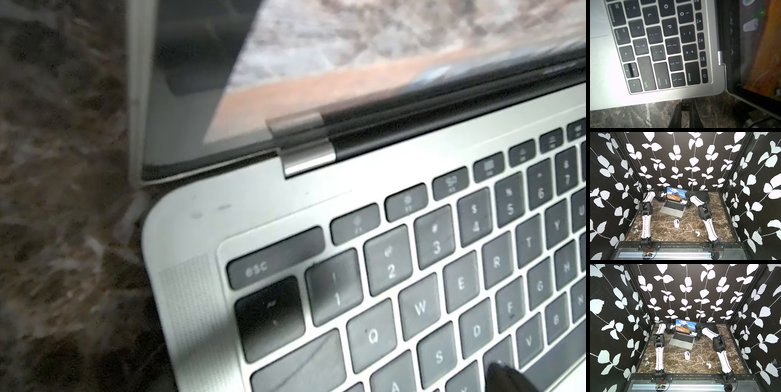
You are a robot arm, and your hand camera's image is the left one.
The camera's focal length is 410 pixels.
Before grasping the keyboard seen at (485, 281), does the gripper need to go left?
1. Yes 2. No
2
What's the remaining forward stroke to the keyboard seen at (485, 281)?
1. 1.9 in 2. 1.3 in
1
